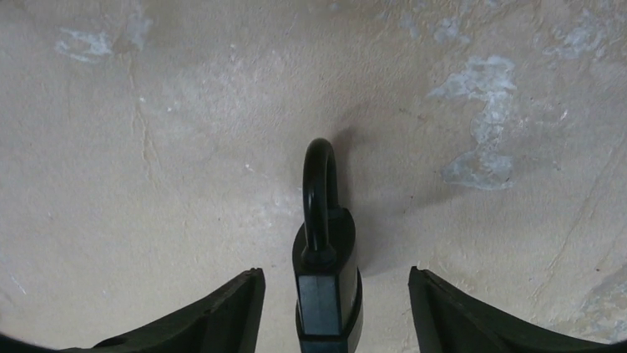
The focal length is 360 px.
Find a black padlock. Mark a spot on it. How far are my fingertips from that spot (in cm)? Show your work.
Where the fingertips would meet: at (337, 270), depth: about 14.8 cm
Black padlock: at (329, 283), depth: about 13.1 cm
Forward = object depth - fingertip depth = 13.1 - 14.8 = -1.7 cm
Right of the fingertips: about -0.3 cm
Down from the fingertips: about 0.2 cm
Straight-line distance = sqrt(forward^2 + right^2 + down^2) = sqrt((-1.7)^2 + (-0.3)^2 + 0.2^2) = 1.7 cm
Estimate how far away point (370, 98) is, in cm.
14.8
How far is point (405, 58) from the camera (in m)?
0.139
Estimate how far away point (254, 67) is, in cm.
14.5
